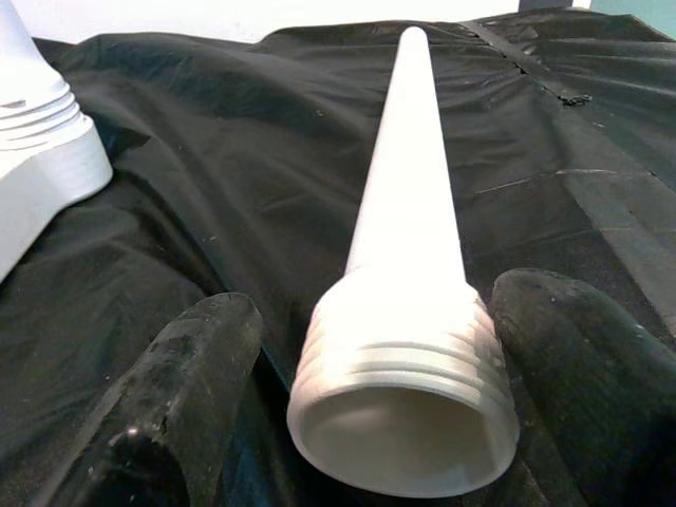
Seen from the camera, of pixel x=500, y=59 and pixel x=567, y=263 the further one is pixel x=500, y=59.
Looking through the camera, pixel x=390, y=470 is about 9.5 cm away.
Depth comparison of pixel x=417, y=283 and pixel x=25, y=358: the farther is pixel x=25, y=358.
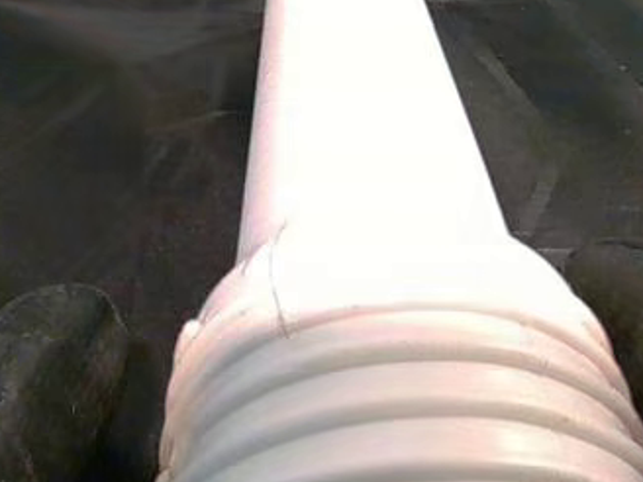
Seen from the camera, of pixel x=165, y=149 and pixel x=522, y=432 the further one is pixel x=165, y=149.
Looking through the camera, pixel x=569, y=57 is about 18.9 cm away.
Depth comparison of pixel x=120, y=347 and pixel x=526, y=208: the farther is pixel x=526, y=208.
